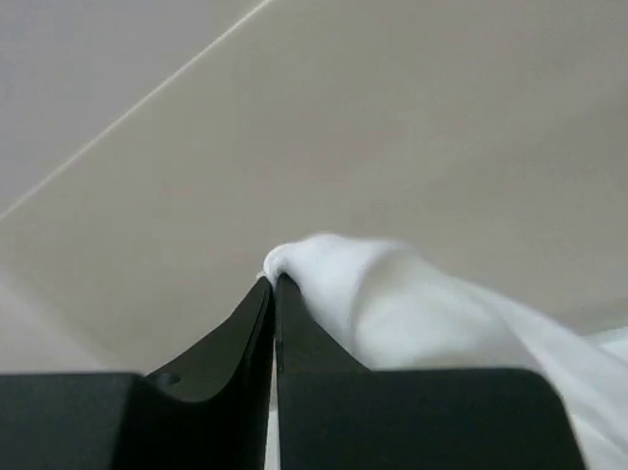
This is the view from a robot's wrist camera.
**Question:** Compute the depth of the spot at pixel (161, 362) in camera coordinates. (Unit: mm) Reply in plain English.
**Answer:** From the lens, the spot at pixel (161, 362) is about 919 mm away.

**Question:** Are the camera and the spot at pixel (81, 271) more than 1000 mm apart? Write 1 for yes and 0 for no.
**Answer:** 0

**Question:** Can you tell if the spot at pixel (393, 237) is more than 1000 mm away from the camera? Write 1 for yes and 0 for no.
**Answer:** 0

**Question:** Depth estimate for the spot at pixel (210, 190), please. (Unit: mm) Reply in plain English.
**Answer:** The camera sees the spot at pixel (210, 190) at a depth of 604 mm.

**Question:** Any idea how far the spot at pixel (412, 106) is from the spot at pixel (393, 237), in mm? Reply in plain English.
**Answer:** The direct distance between the spot at pixel (412, 106) and the spot at pixel (393, 237) works out to 177 mm.

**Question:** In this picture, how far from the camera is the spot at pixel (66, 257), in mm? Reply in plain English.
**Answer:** The spot at pixel (66, 257) has a depth from the camera of 755 mm.

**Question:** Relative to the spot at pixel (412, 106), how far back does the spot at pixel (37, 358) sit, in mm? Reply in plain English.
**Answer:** Along the viewing axis, the spot at pixel (37, 358) lies beyond the spot at pixel (412, 106) by 400 mm.

